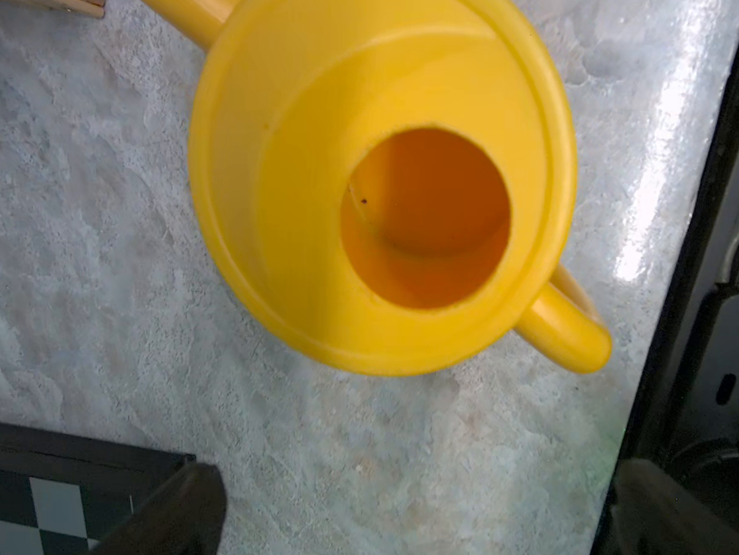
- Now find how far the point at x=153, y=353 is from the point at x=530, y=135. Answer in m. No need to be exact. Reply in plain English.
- The distance of the point at x=530, y=135 from the point at x=153, y=353 is about 0.27 m.
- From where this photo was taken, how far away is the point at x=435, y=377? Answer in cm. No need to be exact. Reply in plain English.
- From the viewpoint of this photo, the point at x=435, y=377 is 24 cm away.
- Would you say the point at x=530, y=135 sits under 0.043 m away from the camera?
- No
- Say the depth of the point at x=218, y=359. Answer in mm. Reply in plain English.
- In this image, the depth of the point at x=218, y=359 is roughly 274 mm.
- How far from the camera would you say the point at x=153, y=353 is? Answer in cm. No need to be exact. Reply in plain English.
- From where the picture was taken, the point at x=153, y=353 is about 29 cm away.
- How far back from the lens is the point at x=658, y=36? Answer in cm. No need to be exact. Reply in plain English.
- Seen from the camera, the point at x=658, y=36 lies at a depth of 16 cm.
